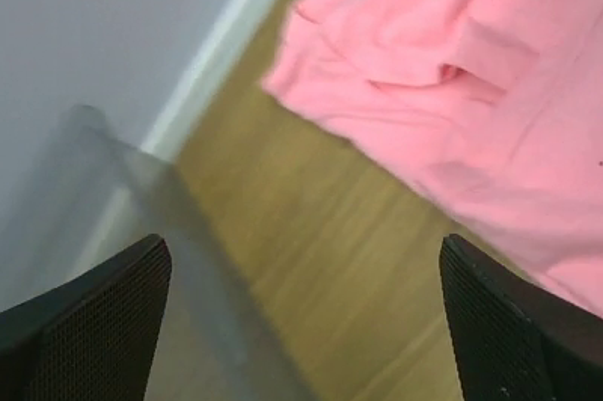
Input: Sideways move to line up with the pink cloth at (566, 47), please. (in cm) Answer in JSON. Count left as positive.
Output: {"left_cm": -12.7}
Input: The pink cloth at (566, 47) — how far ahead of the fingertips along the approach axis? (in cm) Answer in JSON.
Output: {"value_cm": 15.5}
